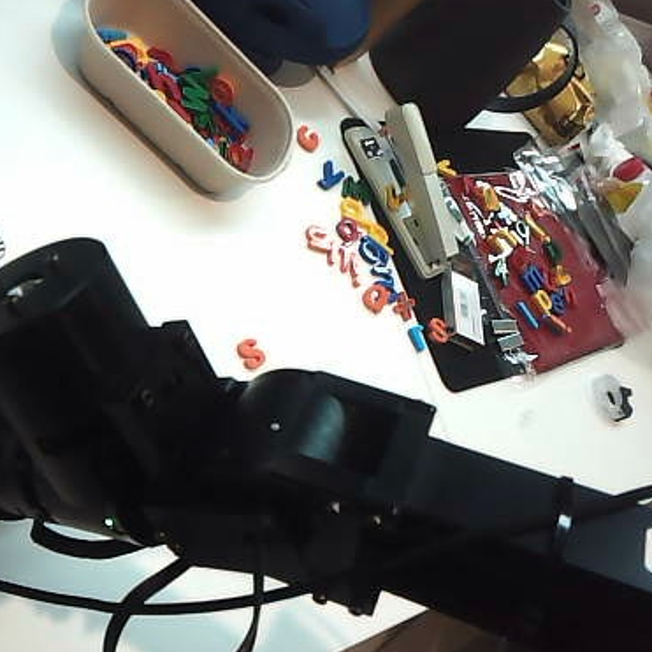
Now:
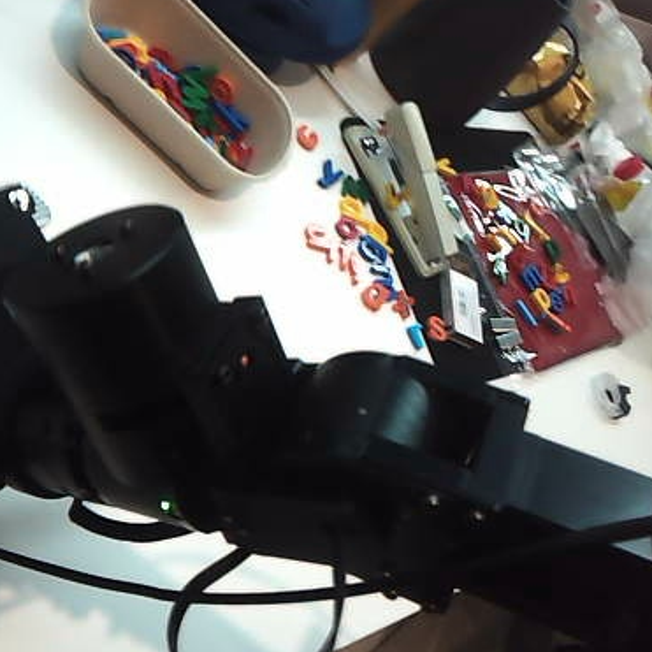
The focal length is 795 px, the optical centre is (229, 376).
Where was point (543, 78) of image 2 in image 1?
[544, 79]
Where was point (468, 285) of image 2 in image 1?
[469, 287]
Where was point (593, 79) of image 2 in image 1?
[593, 80]
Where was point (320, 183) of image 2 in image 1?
[321, 184]
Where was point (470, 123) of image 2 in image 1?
[470, 125]
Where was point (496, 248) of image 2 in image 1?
[497, 250]
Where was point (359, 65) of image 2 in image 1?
[359, 66]
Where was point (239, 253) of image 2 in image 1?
[240, 255]
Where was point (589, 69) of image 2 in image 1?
[589, 70]
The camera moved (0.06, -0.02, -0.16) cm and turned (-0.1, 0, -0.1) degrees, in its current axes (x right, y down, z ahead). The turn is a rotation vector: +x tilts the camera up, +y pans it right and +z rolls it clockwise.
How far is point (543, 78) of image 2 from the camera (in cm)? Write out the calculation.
Same point in image 1: (544, 79)
Lens distortion: small
Corrected for the turn = (544, 79) rotated by (0.1, 0, 0.1) degrees = (545, 78)
Disparity in x = 545 - 543 = 2 px, too small to triangulate
Estimated depth ≈ 95.2 cm
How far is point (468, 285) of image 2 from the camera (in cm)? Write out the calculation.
Same point in image 1: (469, 287)
Lens distortion: small
Corrected for the turn = (469, 287) rotated by (0.1, 0, 0.1) degrees = (469, 286)
Disparity in x = 469 - 468 = 1 px, too small to triangulate
Estimated depth ≈ 77.7 cm
